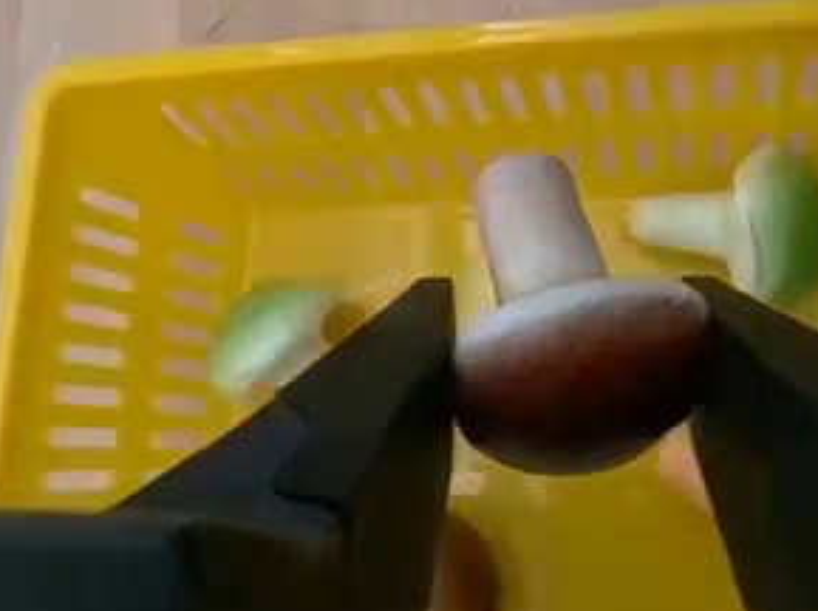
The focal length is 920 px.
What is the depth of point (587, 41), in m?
0.142
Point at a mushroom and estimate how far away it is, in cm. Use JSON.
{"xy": [575, 363], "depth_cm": 8.4}
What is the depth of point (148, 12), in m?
0.231
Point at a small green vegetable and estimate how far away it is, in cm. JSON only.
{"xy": [267, 346], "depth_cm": 17.4}
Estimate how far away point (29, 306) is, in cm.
15.0
